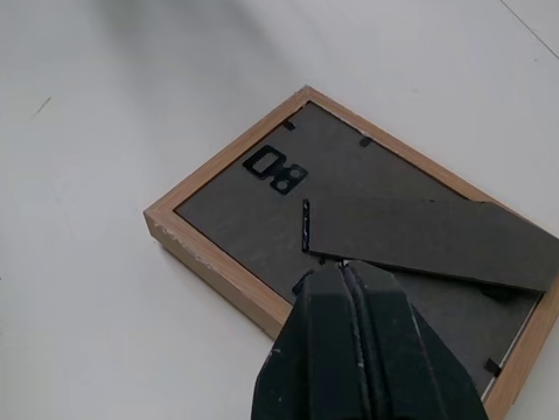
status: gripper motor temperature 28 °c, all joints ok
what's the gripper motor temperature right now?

the gripper motor is at 28 °c.

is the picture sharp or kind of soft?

it's a bit soft and grainy, with fairly flat, muted light.

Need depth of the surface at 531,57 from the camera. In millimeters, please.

about 334 millimeters

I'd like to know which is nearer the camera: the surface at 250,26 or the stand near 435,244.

the stand near 435,244

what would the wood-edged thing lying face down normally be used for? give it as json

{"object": "picture frame", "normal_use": "holding and displaying a photo or picture"}

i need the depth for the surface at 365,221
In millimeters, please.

about 205 millimeters

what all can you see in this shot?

there's a picture frame lying with its back up on a white surface, with a stand leg and a hanger on the back, plus a dark gripper at the bottom.

